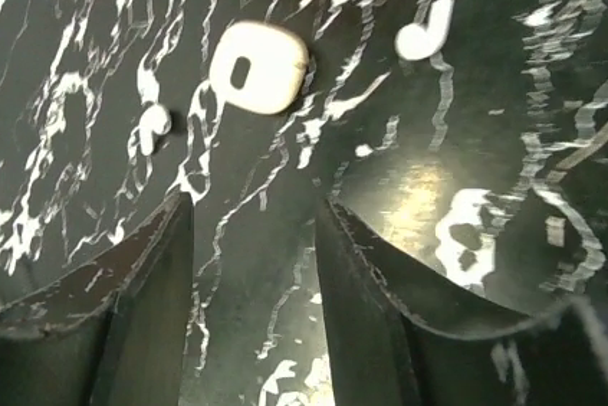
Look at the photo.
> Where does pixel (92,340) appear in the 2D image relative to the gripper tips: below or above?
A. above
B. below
B
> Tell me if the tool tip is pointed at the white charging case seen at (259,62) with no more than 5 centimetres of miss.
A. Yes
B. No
B
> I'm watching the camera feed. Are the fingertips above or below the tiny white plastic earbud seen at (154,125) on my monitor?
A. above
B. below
B
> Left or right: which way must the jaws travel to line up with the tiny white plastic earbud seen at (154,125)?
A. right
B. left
B
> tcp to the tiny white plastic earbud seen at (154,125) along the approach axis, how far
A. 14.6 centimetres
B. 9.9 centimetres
A
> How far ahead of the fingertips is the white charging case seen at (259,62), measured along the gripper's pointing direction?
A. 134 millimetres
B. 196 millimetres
A
